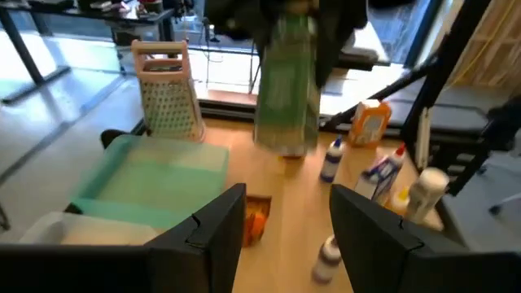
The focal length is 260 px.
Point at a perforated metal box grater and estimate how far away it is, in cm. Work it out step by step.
Pixel: (168, 97)
Edges: (141, 95), (193, 85)
Size in pixels = √((193 − 141)² + (95 − 85)²) = 53 px
True size ≈ 11.5 cm
Distance from the camera = focal length × true size ÷ size in pixels = 260 × 11.5 ÷ 53 = 56.4 cm
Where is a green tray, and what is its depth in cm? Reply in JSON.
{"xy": [158, 176], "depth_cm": 58.7}
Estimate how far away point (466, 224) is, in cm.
154.7
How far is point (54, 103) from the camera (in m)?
2.329
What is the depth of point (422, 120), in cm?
68.5
